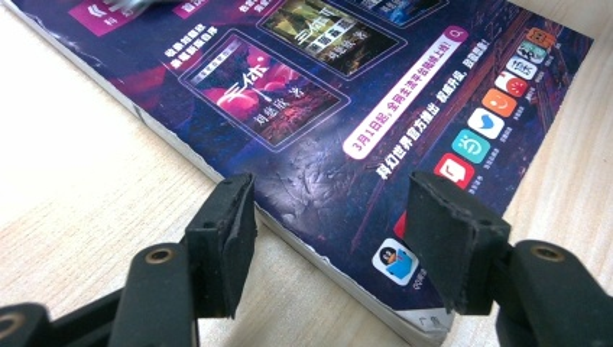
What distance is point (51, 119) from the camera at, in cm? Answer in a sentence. From the lens, point (51, 119) is about 13.7 centimeters away.
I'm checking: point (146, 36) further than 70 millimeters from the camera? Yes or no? Yes
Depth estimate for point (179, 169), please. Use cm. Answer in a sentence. The range from the camera to point (179, 169) is 12.8 centimeters.
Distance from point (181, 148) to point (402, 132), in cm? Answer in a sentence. A straight line from point (402, 132) to point (181, 148) would be 9.0 centimeters long.
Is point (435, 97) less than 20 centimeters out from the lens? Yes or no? Yes
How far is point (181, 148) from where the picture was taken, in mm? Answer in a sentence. The camera sees point (181, 148) at a depth of 127 millimeters.
